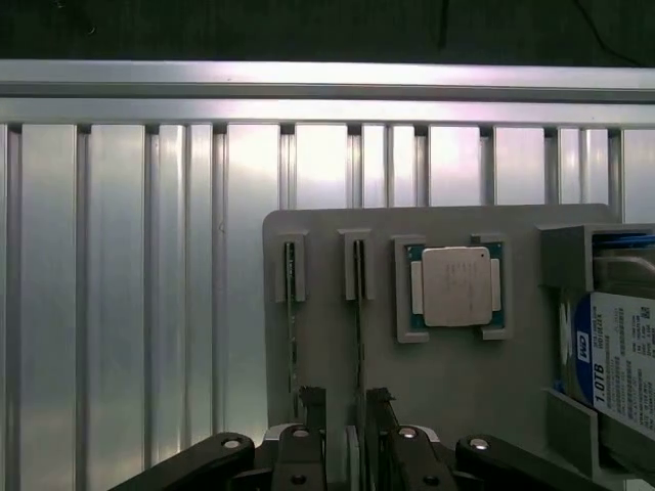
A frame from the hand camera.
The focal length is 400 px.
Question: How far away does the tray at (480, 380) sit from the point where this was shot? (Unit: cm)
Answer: 23.1 cm

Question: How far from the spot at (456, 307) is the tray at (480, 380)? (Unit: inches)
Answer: 1.9 in

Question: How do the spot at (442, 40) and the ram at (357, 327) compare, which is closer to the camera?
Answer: the ram at (357, 327)

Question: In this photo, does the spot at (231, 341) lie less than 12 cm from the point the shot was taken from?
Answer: no

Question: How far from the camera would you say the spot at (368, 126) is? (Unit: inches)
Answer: 9.5 in

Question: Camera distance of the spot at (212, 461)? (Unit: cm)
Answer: 9.0 cm

